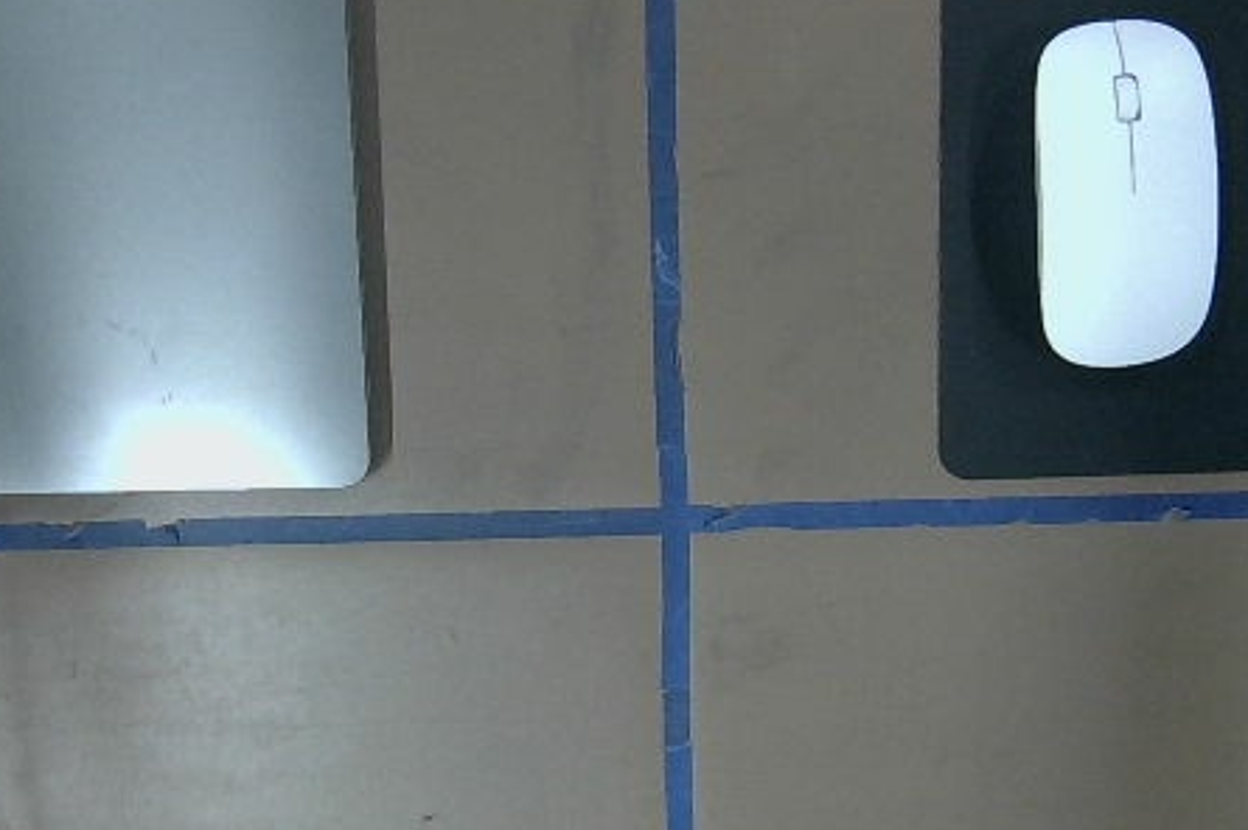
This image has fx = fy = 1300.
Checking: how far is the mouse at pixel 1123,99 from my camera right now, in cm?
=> ~42.0cm
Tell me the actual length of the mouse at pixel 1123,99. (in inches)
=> ~4.4in
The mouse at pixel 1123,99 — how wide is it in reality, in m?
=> ~0.058m
